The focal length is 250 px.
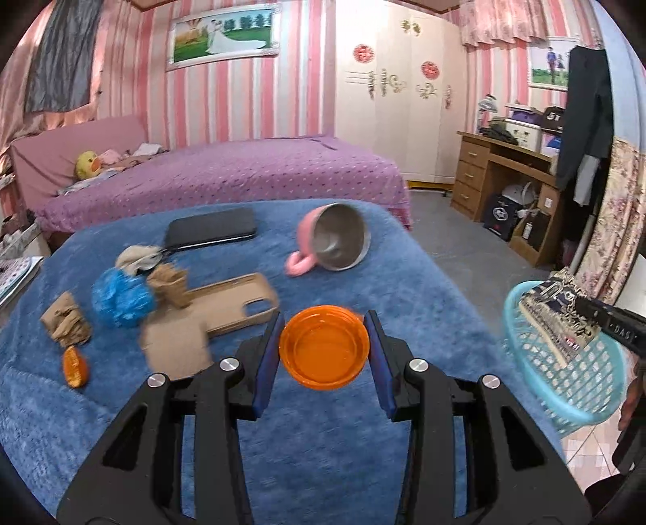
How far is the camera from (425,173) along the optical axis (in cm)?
250.3

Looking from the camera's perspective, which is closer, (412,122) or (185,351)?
(185,351)

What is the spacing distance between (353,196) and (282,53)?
2.369 m

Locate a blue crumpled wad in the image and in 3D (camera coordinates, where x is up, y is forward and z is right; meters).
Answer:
(120, 299), at (-0.041, 0.182, -0.197)

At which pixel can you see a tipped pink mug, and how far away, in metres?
(332,242), 0.341 metres

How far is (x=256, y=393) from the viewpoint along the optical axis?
0.221 ft

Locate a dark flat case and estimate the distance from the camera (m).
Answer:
(212, 227), 0.366 m

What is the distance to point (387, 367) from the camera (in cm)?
7.7

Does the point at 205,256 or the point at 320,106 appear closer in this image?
the point at 205,256

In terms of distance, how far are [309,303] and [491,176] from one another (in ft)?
6.835

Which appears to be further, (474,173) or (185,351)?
(474,173)

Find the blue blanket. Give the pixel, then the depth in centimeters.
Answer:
[323,464], 12.0 centimeters

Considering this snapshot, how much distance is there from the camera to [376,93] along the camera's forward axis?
78.47 inches

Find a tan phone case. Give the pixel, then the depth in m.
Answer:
(238, 303), 0.249 m

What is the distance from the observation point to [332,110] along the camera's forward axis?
2.200m

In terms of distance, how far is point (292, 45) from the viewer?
6.731ft

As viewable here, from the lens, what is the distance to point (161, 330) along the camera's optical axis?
0.170m

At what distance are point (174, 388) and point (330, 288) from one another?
21.7 centimetres

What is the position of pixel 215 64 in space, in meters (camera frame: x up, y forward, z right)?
(2.173, 1.993, -1.213)

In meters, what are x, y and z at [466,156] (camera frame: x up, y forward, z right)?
(0.892, 1.813, 1.272)

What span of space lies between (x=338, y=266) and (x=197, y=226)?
0.240 m

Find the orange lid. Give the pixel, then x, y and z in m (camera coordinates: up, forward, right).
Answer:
(324, 352), at (-0.040, 0.100, 0.000)

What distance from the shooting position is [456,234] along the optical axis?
63.40 inches
